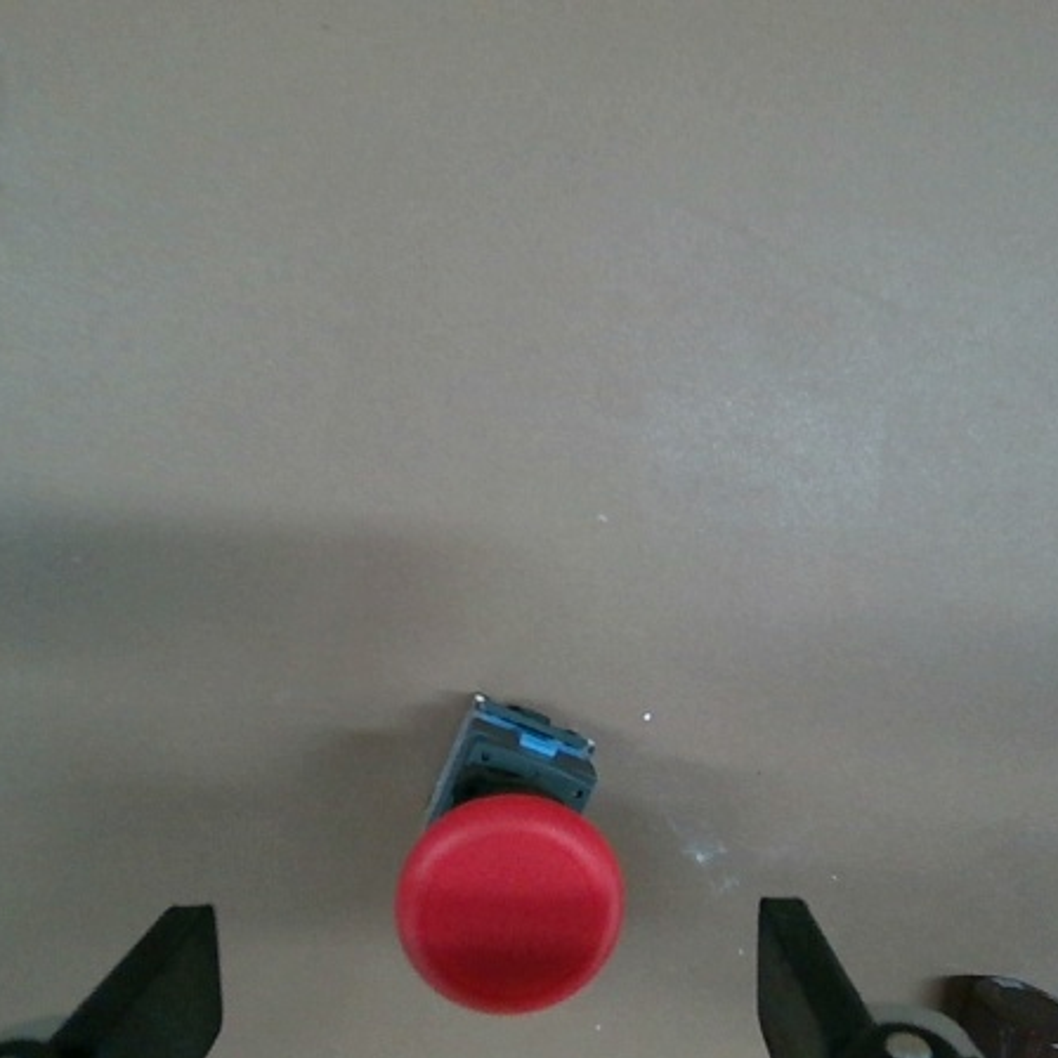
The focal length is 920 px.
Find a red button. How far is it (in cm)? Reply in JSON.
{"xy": [508, 896], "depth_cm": 16.0}
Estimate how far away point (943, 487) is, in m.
0.227
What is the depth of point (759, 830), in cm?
23.4
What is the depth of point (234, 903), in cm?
22.7
